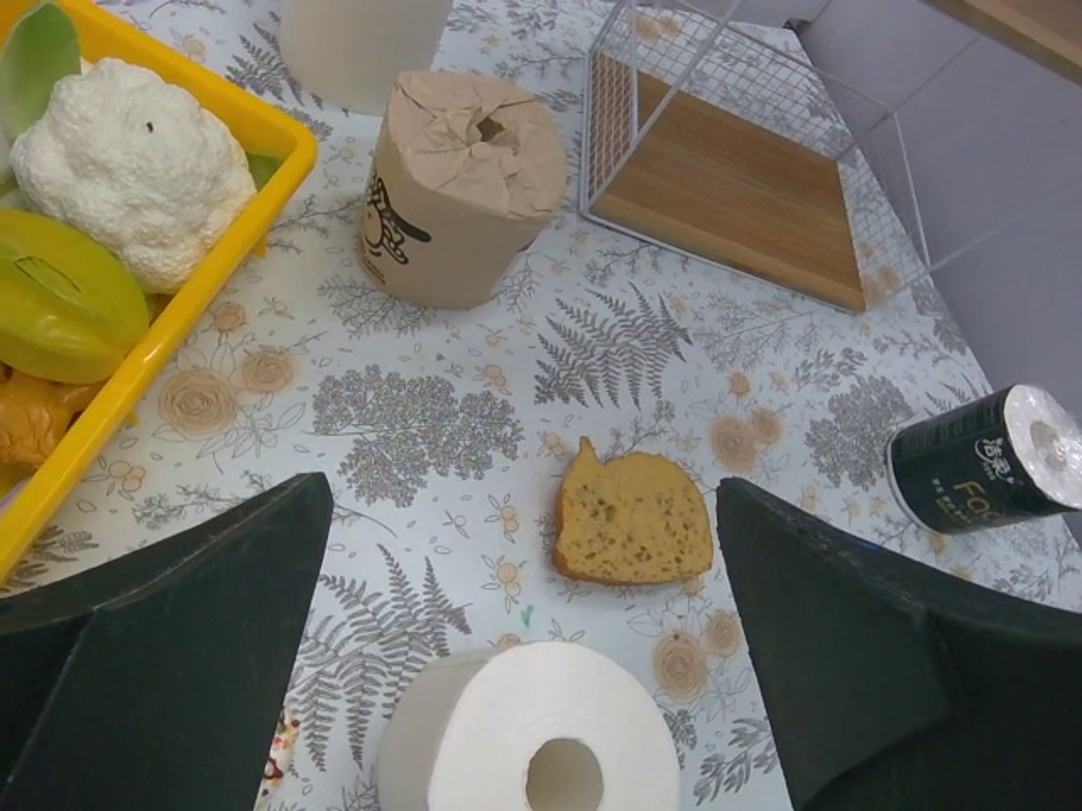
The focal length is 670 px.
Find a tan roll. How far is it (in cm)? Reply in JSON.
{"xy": [467, 181], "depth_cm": 34.5}
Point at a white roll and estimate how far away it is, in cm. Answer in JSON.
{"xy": [543, 725], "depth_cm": 26.8}
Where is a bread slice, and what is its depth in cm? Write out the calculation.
Location: (633, 522)
Opposite edges: (627, 583), (647, 455)
Apparent span = sqrt((647 - 627)^2 + (583 - 455)^2) = 130 px
Actual span: about 8.5 cm
Depth = focal length * actual span / apparent span = 670 * 8.5 / 130 = 43.8 cm
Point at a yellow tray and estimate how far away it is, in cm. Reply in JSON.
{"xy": [261, 127], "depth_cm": 37.6}
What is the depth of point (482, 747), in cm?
25.6
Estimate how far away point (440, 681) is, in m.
0.287
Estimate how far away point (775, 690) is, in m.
0.116
